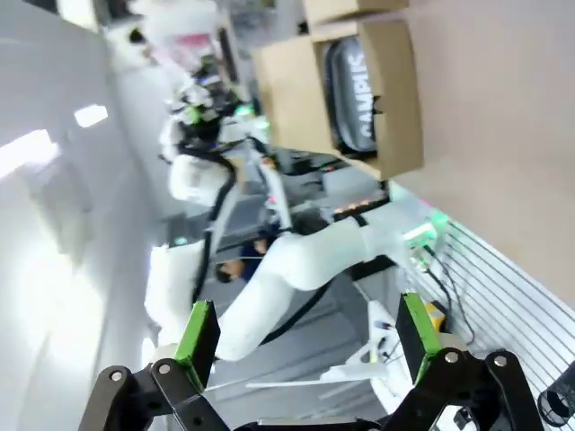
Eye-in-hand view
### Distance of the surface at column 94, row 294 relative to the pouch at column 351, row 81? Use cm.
I get 284.9 cm.

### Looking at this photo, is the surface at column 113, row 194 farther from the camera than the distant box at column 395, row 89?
Yes.

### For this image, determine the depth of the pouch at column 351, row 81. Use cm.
It's roughly 52.4 cm from the lens.

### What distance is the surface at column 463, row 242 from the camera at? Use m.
I'd say 0.660 m.

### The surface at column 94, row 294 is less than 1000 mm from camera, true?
No.

